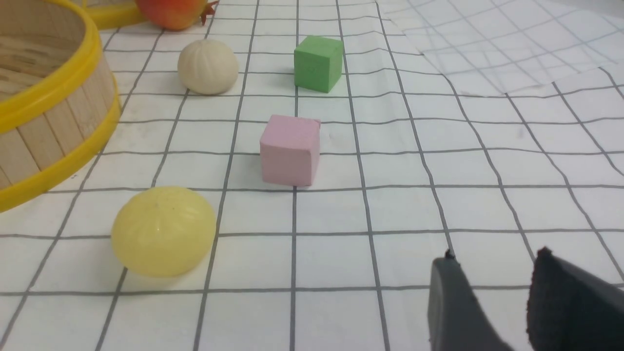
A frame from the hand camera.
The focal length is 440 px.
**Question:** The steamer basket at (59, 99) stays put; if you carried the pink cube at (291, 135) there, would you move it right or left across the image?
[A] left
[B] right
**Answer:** A

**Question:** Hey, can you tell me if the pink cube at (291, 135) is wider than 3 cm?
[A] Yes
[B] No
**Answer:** A

